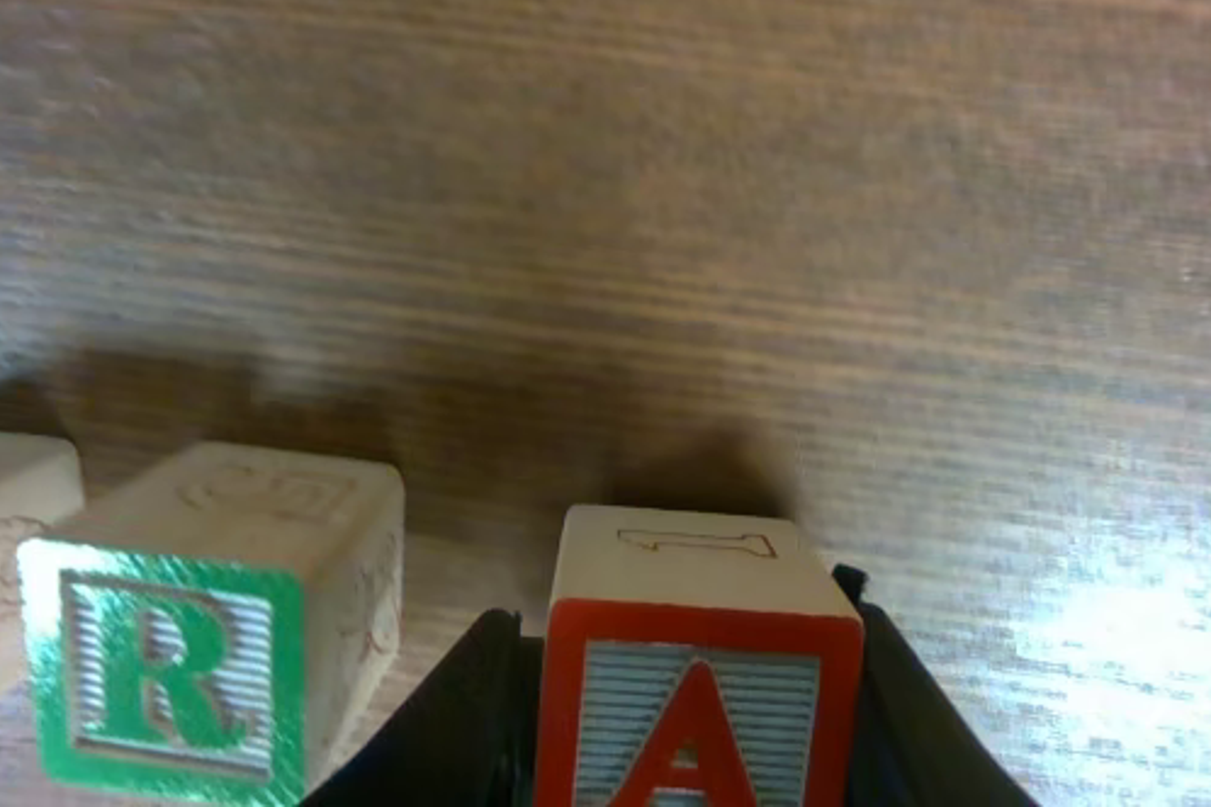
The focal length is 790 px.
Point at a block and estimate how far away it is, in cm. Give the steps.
Pixel: (701, 669)
Opposite edges: (547, 654), (857, 676)
Size in pixels = √((857 - 547)² + (676 - 654)²) = 311 px
Actual size ≈ 3.0 cm
Depth = focal length × actual size / size in pixels = 790 × 3.0 / 311 = 7.6 cm
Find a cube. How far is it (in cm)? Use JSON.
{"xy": [215, 587], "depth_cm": 8.1}
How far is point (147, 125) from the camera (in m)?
0.10
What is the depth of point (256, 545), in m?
0.09
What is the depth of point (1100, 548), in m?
0.11
